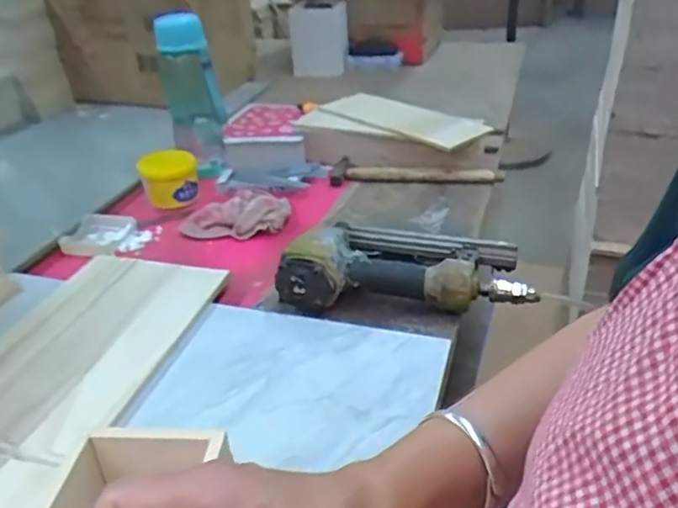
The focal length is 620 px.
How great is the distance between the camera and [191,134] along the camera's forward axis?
3.159 ft

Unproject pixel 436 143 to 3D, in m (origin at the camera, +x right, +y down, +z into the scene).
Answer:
(0.141, -0.159, 0.895)

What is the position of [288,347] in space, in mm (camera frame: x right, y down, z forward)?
(-46, 87, 576)

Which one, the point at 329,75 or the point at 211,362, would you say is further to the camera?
the point at 329,75

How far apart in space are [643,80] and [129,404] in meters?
0.55

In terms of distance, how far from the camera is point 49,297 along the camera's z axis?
26.22 inches

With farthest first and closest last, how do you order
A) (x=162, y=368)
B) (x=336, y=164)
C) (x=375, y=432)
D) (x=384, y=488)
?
(x=336, y=164) > (x=162, y=368) > (x=375, y=432) > (x=384, y=488)

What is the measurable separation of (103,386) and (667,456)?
1.558 ft

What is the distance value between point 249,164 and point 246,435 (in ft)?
1.70

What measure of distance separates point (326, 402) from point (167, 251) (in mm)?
374

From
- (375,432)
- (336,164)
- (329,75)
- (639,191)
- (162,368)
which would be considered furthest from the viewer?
(329,75)

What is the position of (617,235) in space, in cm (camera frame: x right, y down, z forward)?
(28.9, -2.0, 64.6)

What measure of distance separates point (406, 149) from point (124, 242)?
1.363 ft

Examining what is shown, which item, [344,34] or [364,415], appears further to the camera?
[344,34]

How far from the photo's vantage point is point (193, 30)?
34.34 inches

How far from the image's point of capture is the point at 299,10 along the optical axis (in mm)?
1371

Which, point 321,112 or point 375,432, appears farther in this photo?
point 321,112

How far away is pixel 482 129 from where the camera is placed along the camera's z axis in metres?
0.91

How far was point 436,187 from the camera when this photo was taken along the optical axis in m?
0.88

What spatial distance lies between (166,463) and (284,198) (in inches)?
19.78

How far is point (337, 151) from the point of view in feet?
3.09

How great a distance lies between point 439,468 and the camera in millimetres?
301

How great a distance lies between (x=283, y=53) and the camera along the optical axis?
1671mm
